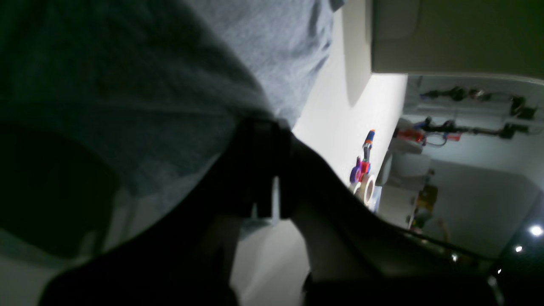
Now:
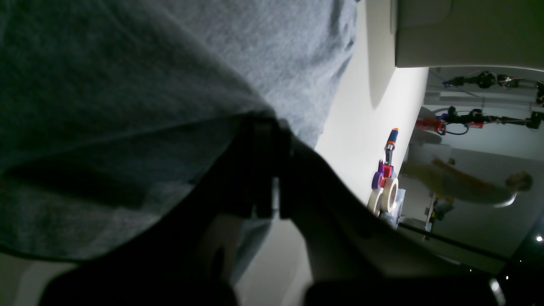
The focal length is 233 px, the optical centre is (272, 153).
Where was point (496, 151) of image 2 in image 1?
[471, 162]
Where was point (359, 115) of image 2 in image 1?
[336, 111]
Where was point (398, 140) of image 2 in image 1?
[375, 140]
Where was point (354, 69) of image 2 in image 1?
[331, 69]
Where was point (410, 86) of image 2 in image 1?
[387, 93]
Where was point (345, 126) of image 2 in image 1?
[323, 118]
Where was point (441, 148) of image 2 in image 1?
[422, 158]
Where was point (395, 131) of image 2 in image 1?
[372, 132]
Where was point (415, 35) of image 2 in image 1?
[388, 46]
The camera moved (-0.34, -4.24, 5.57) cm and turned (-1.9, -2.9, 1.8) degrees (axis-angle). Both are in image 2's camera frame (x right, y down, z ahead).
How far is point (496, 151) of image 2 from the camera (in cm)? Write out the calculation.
In image 1: (471, 162)
Lens distortion: small
With the camera's turn undone = (471, 162) rotated by (1.9, 2.9, -1.8) degrees = (492, 148)
Parallax in x = 492 - 496 = -4 px, too small to triangulate
Estimated depth ≈ 330.3 cm
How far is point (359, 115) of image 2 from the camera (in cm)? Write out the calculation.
In image 1: (336, 111)
Lens distortion: small
With the camera's turn undone = (336, 111) rotated by (1.9, 2.9, -1.8) degrees = (348, 100)
Parallax in y = 100 - 115 = -15 px
Pixels from centre = 100 - 153 = -53 px
Depth = (focal length × move down - pixels from centre × move ahead) / parallax = (233 × (-4.24) - (-53) × 5.57) / (-15) = (-987.92 - (-295.21)) / (-15) = -692.71 / (-15) = 46.2 cm
